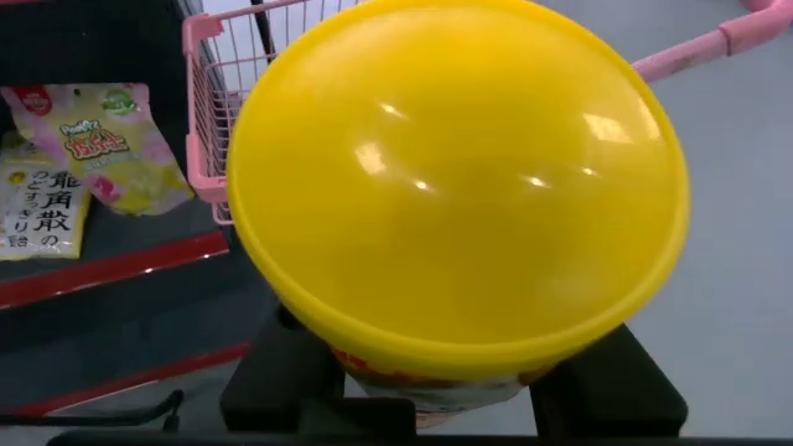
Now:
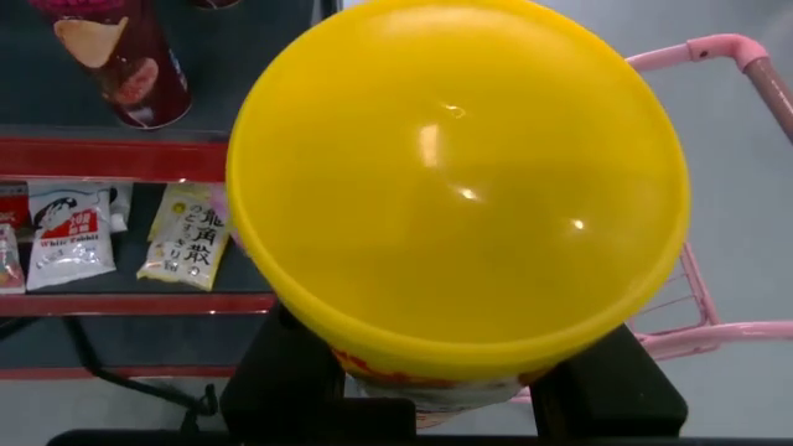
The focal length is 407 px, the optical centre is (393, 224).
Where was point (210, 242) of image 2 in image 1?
[65, 205]
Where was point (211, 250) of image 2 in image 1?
[69, 214]
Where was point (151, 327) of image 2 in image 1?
[51, 354]
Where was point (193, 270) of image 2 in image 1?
[50, 240]
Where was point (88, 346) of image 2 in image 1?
out of view
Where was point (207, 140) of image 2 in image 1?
out of view
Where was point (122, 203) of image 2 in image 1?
out of view
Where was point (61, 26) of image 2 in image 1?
out of view
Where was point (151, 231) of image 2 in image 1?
out of view
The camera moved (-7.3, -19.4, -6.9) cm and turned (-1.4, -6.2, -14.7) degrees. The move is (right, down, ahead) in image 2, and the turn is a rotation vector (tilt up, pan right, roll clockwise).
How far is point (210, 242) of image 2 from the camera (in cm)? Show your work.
Match in image 1: (65, 205)
Lens distortion: small
Corrected for the turn = (65, 205) rotated by (1.4, 6.2, 14.7) degrees = (146, 125)
Shift in y = 125 - 242 = -117 px
Pixels from centre = 125 - 224 = -99 px
Depth = (focal length × move down - pixels from centre × move ahead) / shift = (407 × (-19.4) - (-99) × (-6.9)) / (-117) = (-7895.8 - 683.1) / (-117) = -8578.9 / (-117) = 73.3 cm
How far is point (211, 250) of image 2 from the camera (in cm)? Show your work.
Match in image 1: (69, 214)
Lens distortion: small
Corrected for the turn = (69, 214) rotated by (1.4, 6.2, 14.7) degrees = (147, 134)
Shift in y = 134 - 250 = -116 px
Pixels from centre = 134 - 224 = -90 px
Depth = (focal length × move down - pixels from centre × move ahead) / shift = (407 × (-19.4) - (-90) × (-6.9)) / (-116) = (-7895.8 - 621) / (-116) = -8516.8 / (-116) = 73.4 cm
